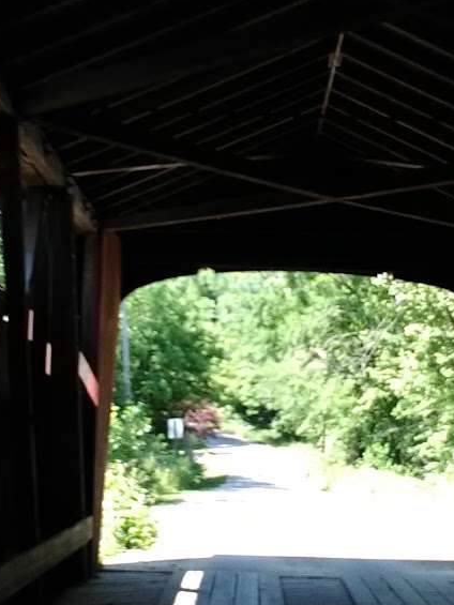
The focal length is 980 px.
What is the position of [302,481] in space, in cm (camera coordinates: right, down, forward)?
(205, 487, 2657)

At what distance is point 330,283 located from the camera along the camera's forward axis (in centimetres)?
2532

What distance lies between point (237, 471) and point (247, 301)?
654cm

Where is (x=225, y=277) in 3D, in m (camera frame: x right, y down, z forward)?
(-0.07, -0.92, 36.65)

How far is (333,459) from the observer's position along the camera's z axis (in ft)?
86.2

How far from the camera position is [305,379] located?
28687 mm

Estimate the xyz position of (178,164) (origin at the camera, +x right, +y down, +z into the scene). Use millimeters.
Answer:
(-349, -986, 6972)

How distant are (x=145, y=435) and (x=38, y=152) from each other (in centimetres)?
1715

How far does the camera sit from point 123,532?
36.6 ft

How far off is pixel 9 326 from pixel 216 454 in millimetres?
30186

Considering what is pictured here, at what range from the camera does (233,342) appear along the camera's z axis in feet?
115

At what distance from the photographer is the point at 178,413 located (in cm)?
2946

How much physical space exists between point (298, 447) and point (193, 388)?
9.05 metres

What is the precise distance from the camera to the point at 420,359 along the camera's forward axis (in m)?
20.3

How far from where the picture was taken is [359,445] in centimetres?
2629

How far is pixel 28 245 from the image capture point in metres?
6.70
